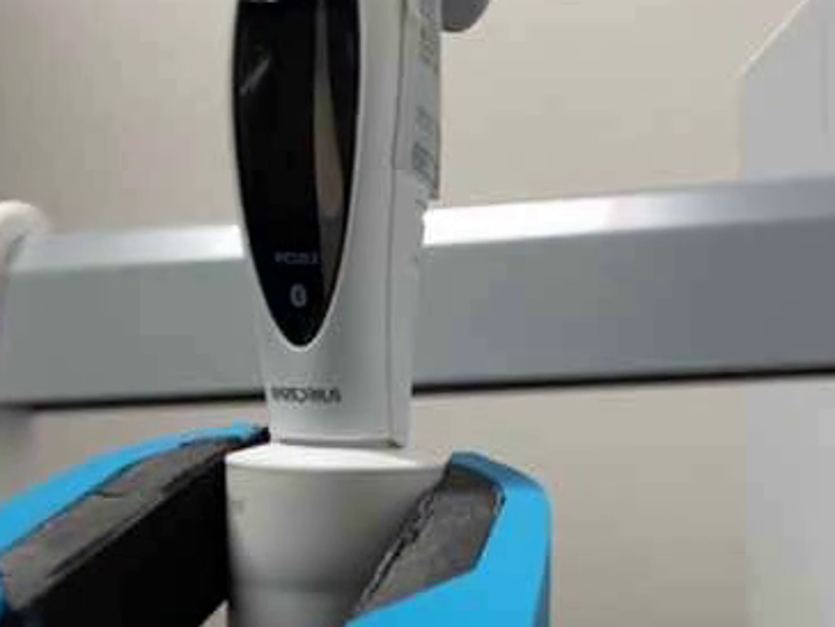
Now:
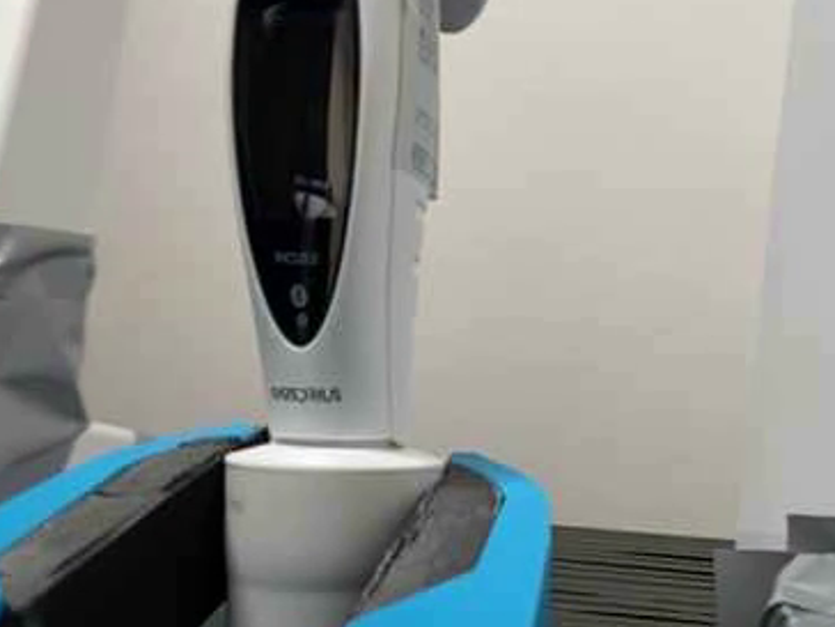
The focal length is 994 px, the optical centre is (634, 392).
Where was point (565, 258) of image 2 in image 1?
[572, 474]
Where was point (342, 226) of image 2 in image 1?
moved
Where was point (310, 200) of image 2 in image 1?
moved
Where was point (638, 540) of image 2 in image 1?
out of view
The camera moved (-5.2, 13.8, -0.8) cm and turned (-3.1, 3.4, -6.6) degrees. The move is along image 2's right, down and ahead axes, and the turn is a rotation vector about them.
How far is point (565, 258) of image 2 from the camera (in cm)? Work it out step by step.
In image 1: (572, 474)
Lens distortion: small
With the camera's turn undone = (572, 474) rotated by (3.1, -3.4, 6.6) degrees = (507, 409)
Disparity in y = 409 - 258 = 151 px
Pixels from centre = 409 - 392 = 17 px
Depth = (focal length * move down - pixels from centre * move ahead) / disparity = (994 * 13.8 - 17 * (-0.8)) / 151 = (13717.2 - (-13.6)) / 151 = 13730.8 / 151 = 90.9 cm
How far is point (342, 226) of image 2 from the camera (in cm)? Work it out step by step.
In image 1: it moved, so can't triangulate
Depth ≈ 11.8 cm
